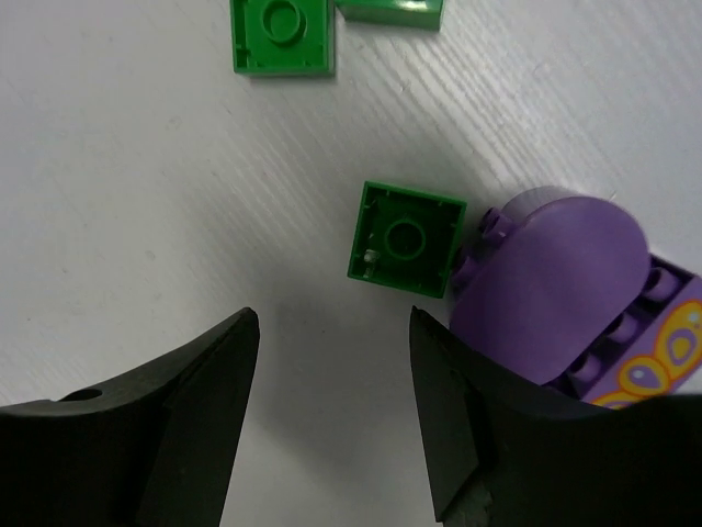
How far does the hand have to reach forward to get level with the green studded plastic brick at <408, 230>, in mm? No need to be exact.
~16 mm

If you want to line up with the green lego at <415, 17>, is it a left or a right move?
right

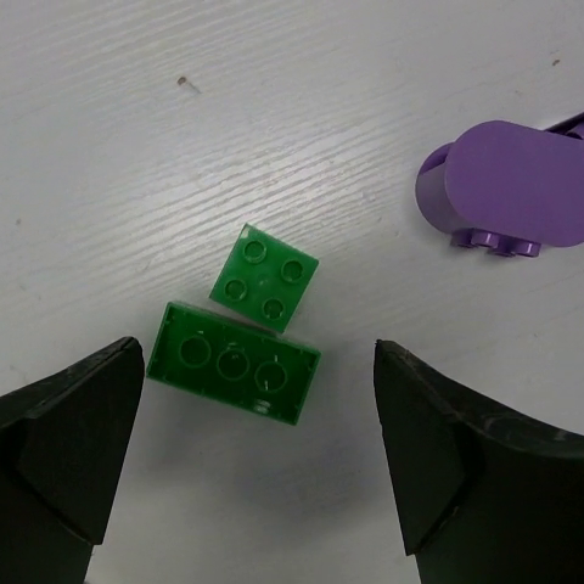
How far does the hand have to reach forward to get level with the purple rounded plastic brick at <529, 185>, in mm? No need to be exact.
~55 mm

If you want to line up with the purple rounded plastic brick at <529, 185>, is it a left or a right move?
right

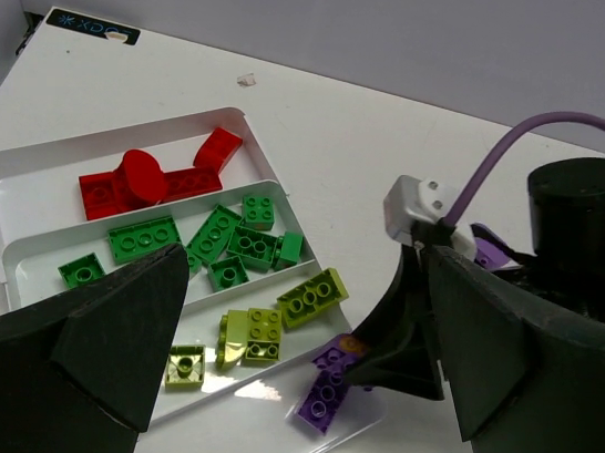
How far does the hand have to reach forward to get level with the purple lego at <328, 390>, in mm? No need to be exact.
~38 mm

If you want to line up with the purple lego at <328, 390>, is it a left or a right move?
right

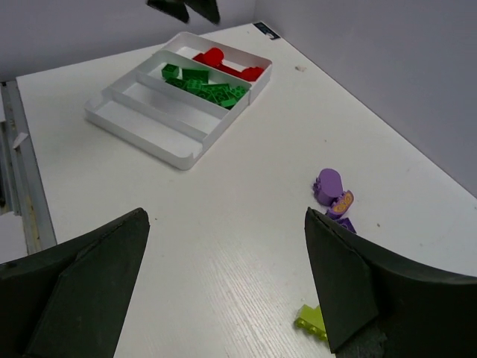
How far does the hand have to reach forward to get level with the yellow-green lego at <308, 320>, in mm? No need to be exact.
~20 mm

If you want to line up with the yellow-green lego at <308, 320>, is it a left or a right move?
right

